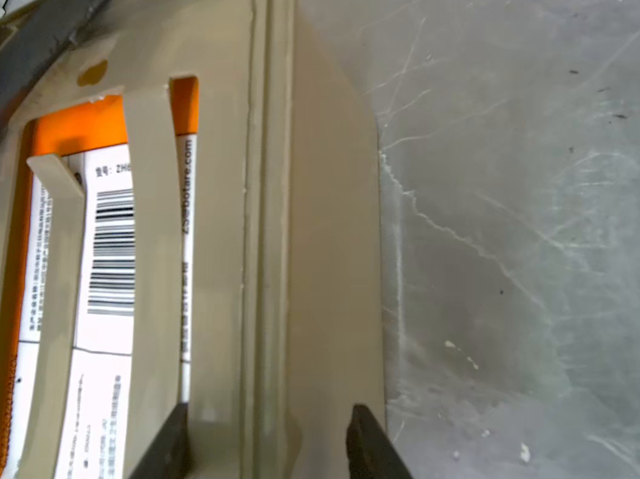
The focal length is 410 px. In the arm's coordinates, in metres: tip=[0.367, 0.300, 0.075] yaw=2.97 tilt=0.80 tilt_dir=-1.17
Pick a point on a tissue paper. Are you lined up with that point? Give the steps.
Tissue paper: at (106, 254)
Where the gripper would land if it went straight down: (267, 424)
Offset right in the image: about -0.050 m
Offset up in the image: about 0.037 m
Image right, in the arm's axes = (cos(yaw), sin(yaw)) = (cos(2.97), sin(2.97)) = (-0.985, 0.171)
Image up, in the arm's axes = (-sin(yaw), cos(yaw)) = (-0.171, -0.985)
Move = offset right * image right + offset up * image up = -0.050 * (-0.985, 0.171) + 0.037 * (-0.171, -0.985) = (0.043, -0.045) m
Goal = tip + move = (0.367, 0.300) + (0.043, -0.045) = (0.410, 0.255) m
Length of the move = sqrt(0.043^2 + (-0.045)^2) = 0.062 m
Lined up (within 0.02 m)? 0.062 >= 0.02, so no
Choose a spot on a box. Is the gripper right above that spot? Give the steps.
Box: at (268, 143)
Where the gripper would land if it went straight down: (267, 424)
Offset right in the image: about 0.007 m
Offset up in the image: about 0.059 m
Image right, in the arm's axes = (cos(yaw), sin(yaw)) = (cos(2.97), sin(2.97)) = (-0.985, 0.171)
Image up, in the arm's axes = (-sin(yaw), cos(yaw)) = (-0.171, -0.985)
Move = offset right * image right + offset up * image up = 0.007 * (-0.985, 0.171) + 0.059 * (-0.171, -0.985) = (-0.017, -0.057) m
Goal = tip + move = (0.367, 0.300) + (-0.017, -0.057) = (0.350, 0.243) m
Length of the move = sqrt((-0.017)^2 + (-0.057)^2) = 0.059 m
Lined up (within 0.02 m)? 0.059 >= 0.02, so no
